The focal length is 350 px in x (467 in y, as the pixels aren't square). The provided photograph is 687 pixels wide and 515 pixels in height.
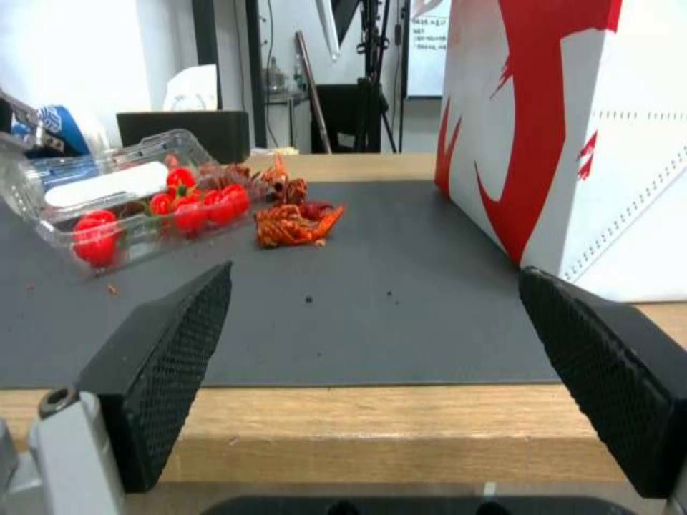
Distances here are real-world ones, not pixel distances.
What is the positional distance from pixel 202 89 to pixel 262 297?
1.838 ft

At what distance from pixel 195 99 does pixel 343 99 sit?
203.3 centimetres

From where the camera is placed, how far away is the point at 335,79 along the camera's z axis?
8.609 ft

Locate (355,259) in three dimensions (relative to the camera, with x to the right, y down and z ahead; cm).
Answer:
(1.0, 0.1, 31.2)

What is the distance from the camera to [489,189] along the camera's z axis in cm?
33.0

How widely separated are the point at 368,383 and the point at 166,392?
0.122 m

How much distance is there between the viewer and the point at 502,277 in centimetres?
28.2

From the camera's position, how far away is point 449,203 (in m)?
0.447

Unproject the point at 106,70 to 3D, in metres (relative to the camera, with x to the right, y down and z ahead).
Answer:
(-0.478, -0.283, 0.682)

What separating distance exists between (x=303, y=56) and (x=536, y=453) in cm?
263.8

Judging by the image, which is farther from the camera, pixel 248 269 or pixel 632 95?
pixel 248 269

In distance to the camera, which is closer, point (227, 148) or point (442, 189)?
point (442, 189)

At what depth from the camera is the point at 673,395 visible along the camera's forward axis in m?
0.067

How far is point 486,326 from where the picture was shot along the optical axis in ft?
0.747

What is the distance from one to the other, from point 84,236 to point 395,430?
0.915ft

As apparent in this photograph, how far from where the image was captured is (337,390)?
183 mm

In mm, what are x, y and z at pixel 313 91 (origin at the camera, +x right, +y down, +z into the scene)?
(-232, -920, 2521)

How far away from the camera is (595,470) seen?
0.161 metres

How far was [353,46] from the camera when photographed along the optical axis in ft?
8.297

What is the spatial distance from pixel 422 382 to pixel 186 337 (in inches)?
5.24

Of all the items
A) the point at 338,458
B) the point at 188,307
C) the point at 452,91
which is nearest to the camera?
the point at 188,307

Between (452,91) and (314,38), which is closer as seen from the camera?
(452,91)

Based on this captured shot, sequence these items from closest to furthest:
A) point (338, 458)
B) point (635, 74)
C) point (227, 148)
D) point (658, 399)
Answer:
1. point (658, 399)
2. point (338, 458)
3. point (635, 74)
4. point (227, 148)
